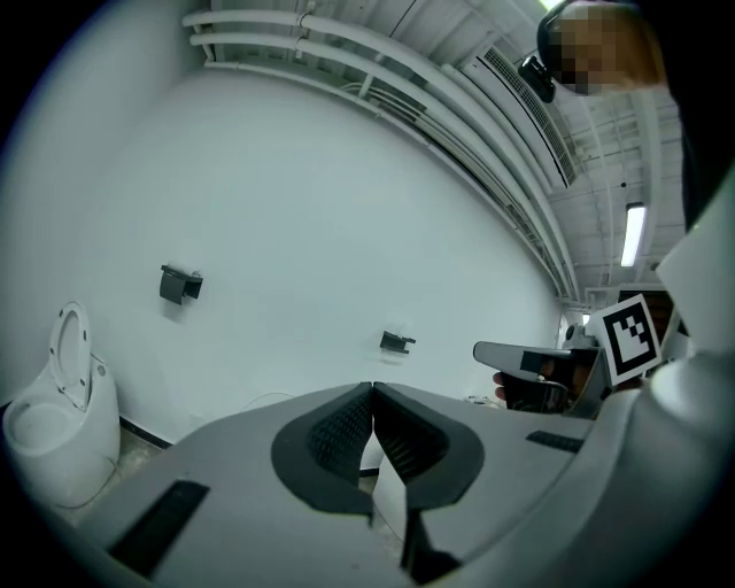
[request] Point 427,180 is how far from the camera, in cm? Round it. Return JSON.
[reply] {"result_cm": 111}
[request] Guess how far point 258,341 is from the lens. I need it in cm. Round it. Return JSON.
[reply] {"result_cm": 72}
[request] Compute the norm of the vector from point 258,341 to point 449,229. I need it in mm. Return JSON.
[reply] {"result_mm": 1405}
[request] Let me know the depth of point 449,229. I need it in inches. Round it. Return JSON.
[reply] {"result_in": 47}
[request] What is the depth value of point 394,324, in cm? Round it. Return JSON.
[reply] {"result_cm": 100}
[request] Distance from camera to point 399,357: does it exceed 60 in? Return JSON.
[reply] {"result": false}
